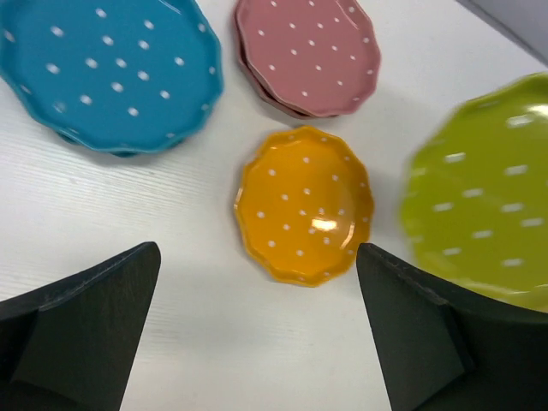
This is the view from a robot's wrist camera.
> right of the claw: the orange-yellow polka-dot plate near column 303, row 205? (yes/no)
yes
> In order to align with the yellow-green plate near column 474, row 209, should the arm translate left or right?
right
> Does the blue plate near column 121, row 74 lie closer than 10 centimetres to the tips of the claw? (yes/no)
no
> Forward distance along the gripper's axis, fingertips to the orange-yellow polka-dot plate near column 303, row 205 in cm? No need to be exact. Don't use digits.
nineteen centimetres
